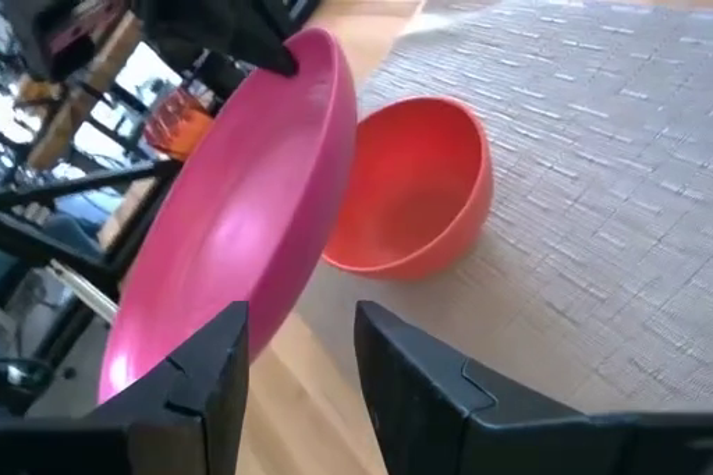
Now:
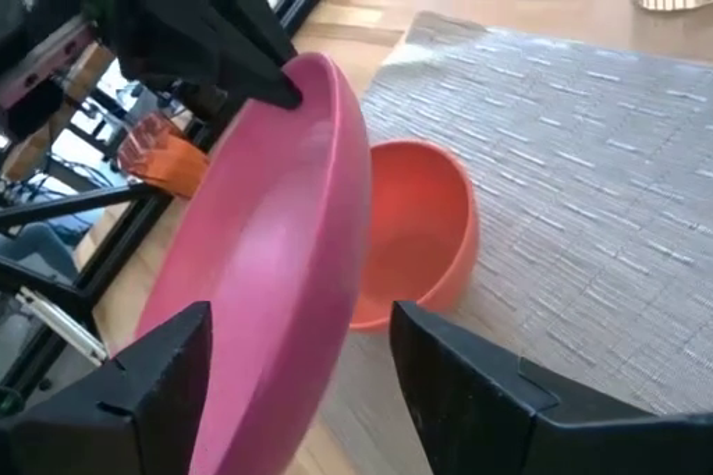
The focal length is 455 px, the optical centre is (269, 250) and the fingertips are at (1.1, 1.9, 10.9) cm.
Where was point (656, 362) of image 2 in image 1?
[665, 294]
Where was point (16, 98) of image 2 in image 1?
[63, 44]
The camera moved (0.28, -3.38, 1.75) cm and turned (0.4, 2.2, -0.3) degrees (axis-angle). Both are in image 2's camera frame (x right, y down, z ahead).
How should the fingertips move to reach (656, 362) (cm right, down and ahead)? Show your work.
In image 1: (665, 294)
Lens distortion: small
With the camera's turn undone = (665, 294) rotated by (-0.4, -2.2, 0.3) degrees = (635, 298)
Shift in y = 298 - 362 = -64 px
Pixels from centre = 298 - 250 = 48 px
Depth = (focal length · move down - pixels from centre · move ahead) / shift = (455 · (-3.38) - 48 · 1.75) / (-64) = (-1537.9 - 84) / (-64) = -1621.9 / (-64) = 25.3 cm
Right of the camera ≈ 21.9 cm
Down from the camera ≈ 6.3 cm
From the fingertips = (right, down, depth) - fingertips = (21.9, 6.3, 25.3) - (1.1, 1.9, 10.9) = (20.8, 4.4, 14.4) cm
Between the fingers? no
